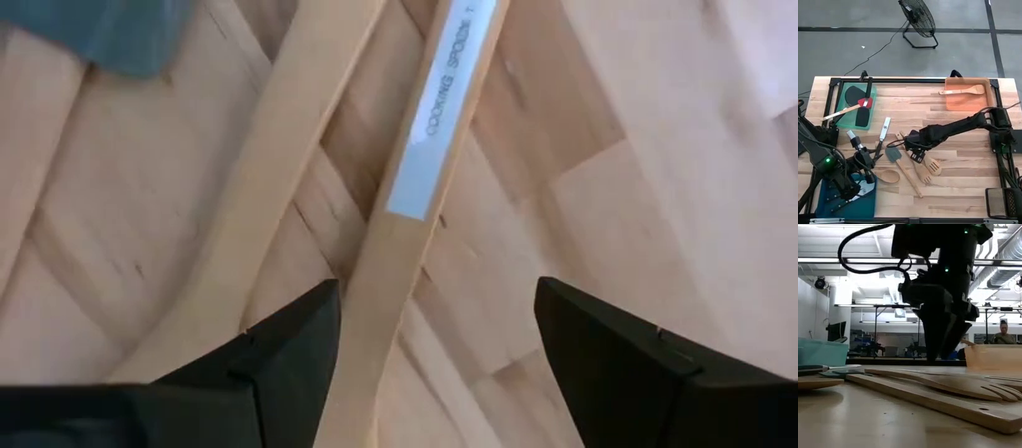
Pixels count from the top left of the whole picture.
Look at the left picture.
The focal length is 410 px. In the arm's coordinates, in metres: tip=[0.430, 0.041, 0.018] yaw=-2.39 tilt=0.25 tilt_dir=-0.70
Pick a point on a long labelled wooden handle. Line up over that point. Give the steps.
Long labelled wooden handle: at (418, 187)
Going straight down, the gripper lands at: (441, 268)
Error right in the image: about -0.007 m
Error up in the image: about 0.027 m
Image right, in the arm's axes = (cos(yaw), sin(yaw)) = (cos(-2.39), sin(-2.39)) = (-0.731, -0.683)
Image up, in the arm's axes = (-sin(yaw), cos(yaw)) = (0.683, -0.731)
Move = error right * image right + error up * image up = -0.007 * (-0.731, -0.683) + 0.027 * (0.683, -0.731) = (0.024, -0.015) m
New position = tip + move = (0.430, 0.041) + (0.024, -0.015) = (0.454, 0.026) m
Distance to move = sqrt(0.024^2 + (-0.015)^2) = 0.028 m
Lined up already (within 0.02 m)? 0.028 >= 0.02, so no
